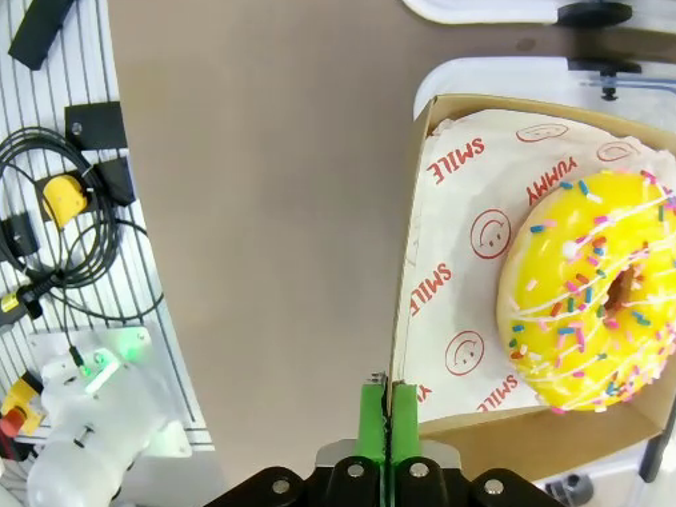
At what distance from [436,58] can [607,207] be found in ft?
0.90

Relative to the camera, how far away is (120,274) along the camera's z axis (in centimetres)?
61.6

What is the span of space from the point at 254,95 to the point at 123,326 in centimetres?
41.3

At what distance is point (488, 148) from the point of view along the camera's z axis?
0.15 metres

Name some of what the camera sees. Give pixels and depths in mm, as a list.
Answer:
- brown paper box (468, 402): 180 mm
- yellow sprinkled donut (599, 292): 138 mm

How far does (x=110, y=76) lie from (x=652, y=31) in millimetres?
584

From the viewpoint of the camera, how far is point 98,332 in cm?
63.9

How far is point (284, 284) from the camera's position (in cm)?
44.6

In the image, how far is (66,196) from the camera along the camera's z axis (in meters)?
0.54

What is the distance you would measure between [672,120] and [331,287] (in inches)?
14.08

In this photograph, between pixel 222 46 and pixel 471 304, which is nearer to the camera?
pixel 471 304

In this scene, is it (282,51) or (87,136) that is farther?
(87,136)

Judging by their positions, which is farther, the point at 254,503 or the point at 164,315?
the point at 164,315

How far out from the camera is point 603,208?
0.14m

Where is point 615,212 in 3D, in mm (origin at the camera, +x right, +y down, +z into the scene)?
(87, -14, 135)

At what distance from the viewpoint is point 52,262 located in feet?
2.00

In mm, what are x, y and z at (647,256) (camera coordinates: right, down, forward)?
(105, -1, 141)

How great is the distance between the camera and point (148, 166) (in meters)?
0.42
